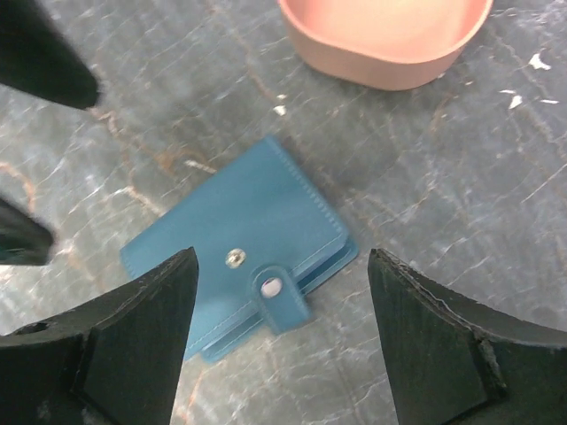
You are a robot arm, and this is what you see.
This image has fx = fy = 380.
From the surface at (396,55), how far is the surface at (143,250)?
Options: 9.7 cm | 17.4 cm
17.4 cm
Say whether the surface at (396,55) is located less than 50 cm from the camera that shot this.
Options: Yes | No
Yes
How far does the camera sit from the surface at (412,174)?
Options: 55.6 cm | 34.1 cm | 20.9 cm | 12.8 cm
20.9 cm
